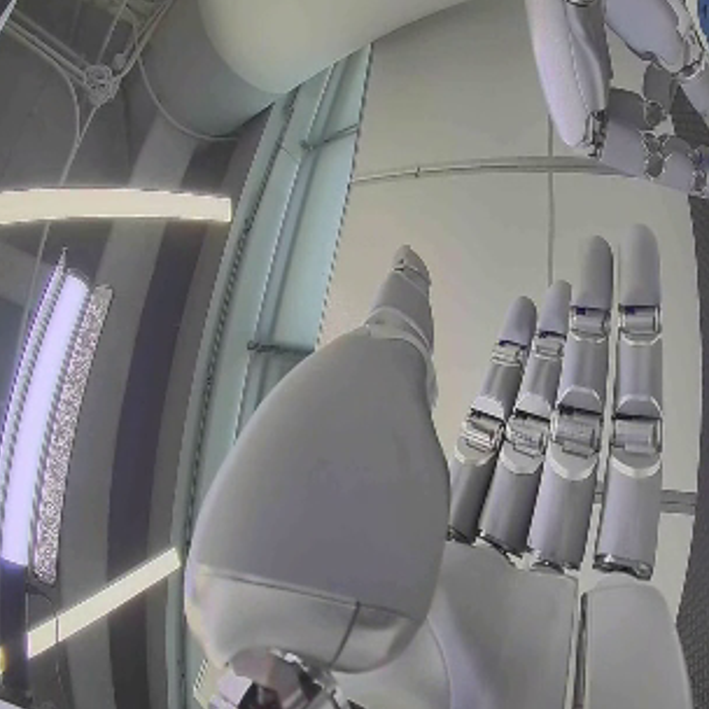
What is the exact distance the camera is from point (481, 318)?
1021 mm

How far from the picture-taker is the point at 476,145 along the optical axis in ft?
3.656

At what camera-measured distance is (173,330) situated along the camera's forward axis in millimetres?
1847

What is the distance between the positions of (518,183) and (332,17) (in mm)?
1053

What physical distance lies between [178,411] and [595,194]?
2.173 metres

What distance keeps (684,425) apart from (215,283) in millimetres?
2144

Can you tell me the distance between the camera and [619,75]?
78.3 cm

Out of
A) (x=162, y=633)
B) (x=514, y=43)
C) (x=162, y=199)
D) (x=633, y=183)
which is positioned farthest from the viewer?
(x=162, y=633)

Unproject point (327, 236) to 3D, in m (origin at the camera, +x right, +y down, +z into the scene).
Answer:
(-0.158, -0.521, 1.739)

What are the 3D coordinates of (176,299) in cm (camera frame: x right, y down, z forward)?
(-111.8, -27.0, 184.9)

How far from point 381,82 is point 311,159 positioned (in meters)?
0.682

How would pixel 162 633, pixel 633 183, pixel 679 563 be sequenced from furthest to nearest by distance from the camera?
1. pixel 162 633
2. pixel 633 183
3. pixel 679 563

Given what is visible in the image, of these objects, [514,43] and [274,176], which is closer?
[514,43]

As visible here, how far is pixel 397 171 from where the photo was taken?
4.307ft

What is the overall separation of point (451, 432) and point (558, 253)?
60.4 cm

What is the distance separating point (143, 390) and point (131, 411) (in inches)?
4.96

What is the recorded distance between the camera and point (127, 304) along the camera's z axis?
66.48 inches

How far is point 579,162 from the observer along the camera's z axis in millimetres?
860

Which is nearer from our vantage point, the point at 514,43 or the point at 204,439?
the point at 514,43

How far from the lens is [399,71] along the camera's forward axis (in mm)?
1411

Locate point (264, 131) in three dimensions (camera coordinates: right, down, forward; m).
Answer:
(-0.578, -1.071, 1.755)

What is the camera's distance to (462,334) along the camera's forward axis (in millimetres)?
1051
